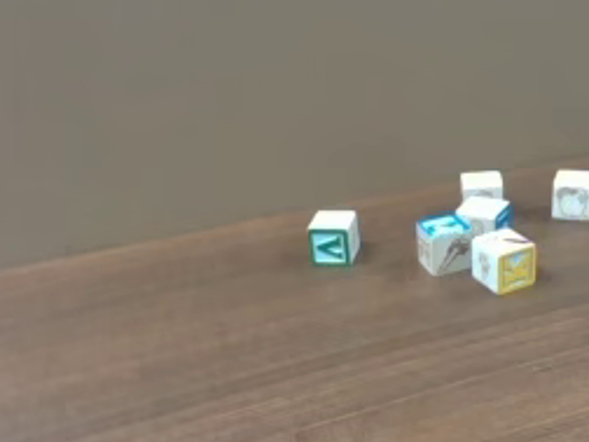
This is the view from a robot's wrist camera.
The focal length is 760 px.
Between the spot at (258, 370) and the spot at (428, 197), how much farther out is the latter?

0.189 m

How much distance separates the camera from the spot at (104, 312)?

0.525 m

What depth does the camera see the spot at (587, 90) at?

0.649 m

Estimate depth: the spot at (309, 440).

0.374 m

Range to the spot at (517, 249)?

0.467 m

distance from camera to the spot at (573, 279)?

0.478 m

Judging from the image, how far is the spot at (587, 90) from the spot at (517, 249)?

0.252 m

